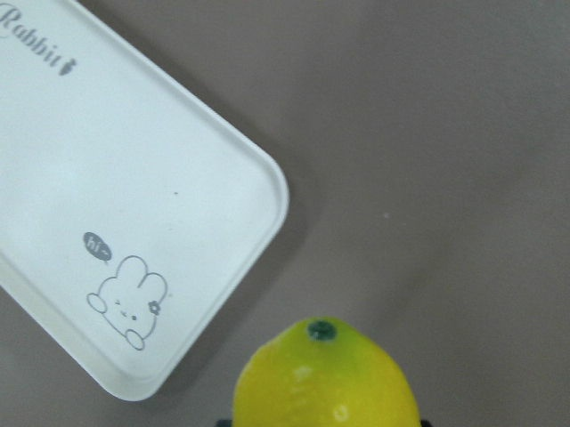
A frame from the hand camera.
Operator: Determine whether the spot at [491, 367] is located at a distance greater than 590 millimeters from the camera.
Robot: no
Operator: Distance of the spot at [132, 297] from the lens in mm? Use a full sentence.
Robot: Along the camera's viewing axis, the spot at [132, 297] is 306 millimeters out.
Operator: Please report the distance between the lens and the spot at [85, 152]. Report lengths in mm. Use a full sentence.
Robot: The range from the camera to the spot at [85, 152] is 301 millimeters.
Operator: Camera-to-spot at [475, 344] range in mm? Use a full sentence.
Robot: The spot at [475, 344] sits 241 millimeters from the camera.
